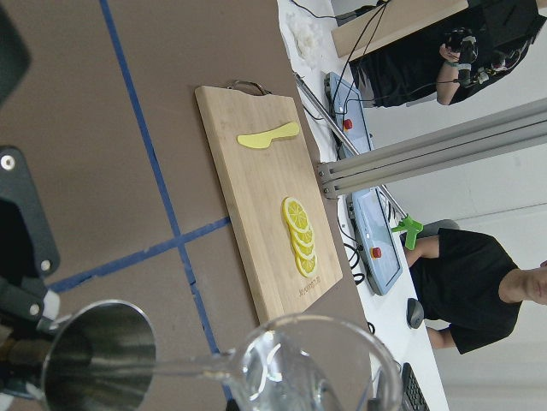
- Judging from the image, how far is the jigger seen at (93, 347) from the spot at (236, 285) in millimeters?
= 318
- dist the spot at (302, 341) to the spot at (432, 54) in millimeters?
= 1446
- Now determine: the jigger seen at (93, 347) or the spot at (302, 341), which is farther from the camera?
= spot at (302, 341)
